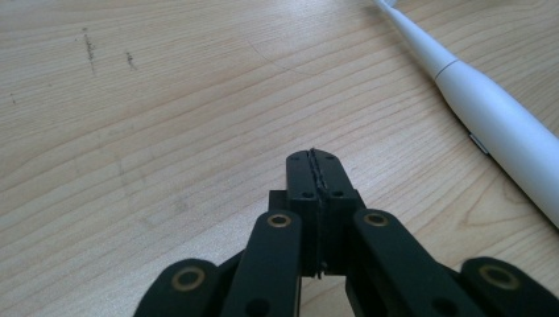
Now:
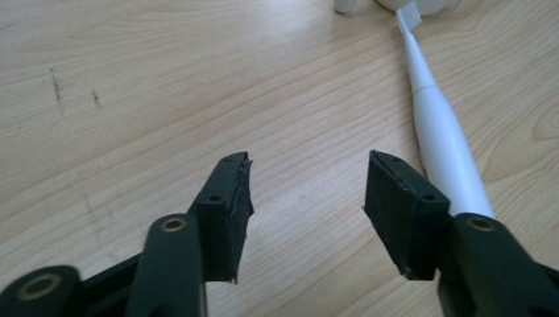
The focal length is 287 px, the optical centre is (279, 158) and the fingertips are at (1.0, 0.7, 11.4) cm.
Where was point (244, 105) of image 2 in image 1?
[287, 70]
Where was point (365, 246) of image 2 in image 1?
[427, 225]
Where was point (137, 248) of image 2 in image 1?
[173, 215]
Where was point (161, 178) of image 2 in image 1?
[199, 142]
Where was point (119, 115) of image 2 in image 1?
[154, 76]
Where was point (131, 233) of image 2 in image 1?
[166, 198]
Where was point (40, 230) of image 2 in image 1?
[68, 190]
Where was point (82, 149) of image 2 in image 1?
[114, 109]
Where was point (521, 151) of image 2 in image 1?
out of view
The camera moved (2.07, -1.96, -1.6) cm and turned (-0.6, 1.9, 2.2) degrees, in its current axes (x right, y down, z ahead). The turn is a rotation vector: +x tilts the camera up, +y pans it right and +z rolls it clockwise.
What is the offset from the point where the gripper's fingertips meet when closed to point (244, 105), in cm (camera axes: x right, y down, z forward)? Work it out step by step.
In image 1: (287, 70)
Lens distortion: small
With the camera's turn undone = (287, 70) rotated by (0.6, -1.9, -2.2) degrees = (274, 67)
Shift in y = 67 - 105 = -38 px
Pixels from centre = 67 - 158 = -91 px
Depth = (focal length × move down - pixels from centre × move ahead) / shift = (287 × (-1.96) - (-91) × (-1.6)) / (-38) = (-562.52 - 145.6) / (-38) = -708.12 / (-38) = 18.6 cm
Right of the camera = (x - centre x) × depth / focal length = (244 - 279) × 18.6 / 287 = -2.3 cm
Down from the camera = (y - centre y) × depth / focal length = (105 - 158) × 18.6 / 287 = -3.4 cm
Offset = (right, down, depth) - fingertips = (-2.3, -3.4, 18.6) - (1.0, 0.7, 11.4) = (-3.3, -4.1, 7.2) cm
Would the fingertips close on that exact spot? no
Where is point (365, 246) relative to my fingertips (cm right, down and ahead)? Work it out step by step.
In image 1: (427, 225)
Lens distortion: small
With the camera's turn undone = (427, 225) rotated by (0.6, -1.9, -2.2) degrees = (417, 215)
Shift in x = 417 - 365 = 52 px
Pixels from centre = 417 - 279 = 138 px
Depth = (focal length × move right - pixels from centre × move ahead) / shift = (287 × 2.07 - 138 × (-1.6)) / 52 = (594.09 - (-220.8)) / 52 = 814.89 / 52 = 15.7 cm
Right of the camera = (x - centre x) × depth / focal length = (365 - 279) × 15.7 / 287 = 4.7 cm
Down from the camera = (y - centre y) × depth / focal length = (246 - 158) × 15.7 / 287 = 4.8 cm
Offset = (right, down, depth) - fingertips = (4.7, 4.8, 15.7) - (1.0, 0.7, 11.4) = (3.7, 4.1, 4.3) cm
Would the fingertips close on that exact spot? no
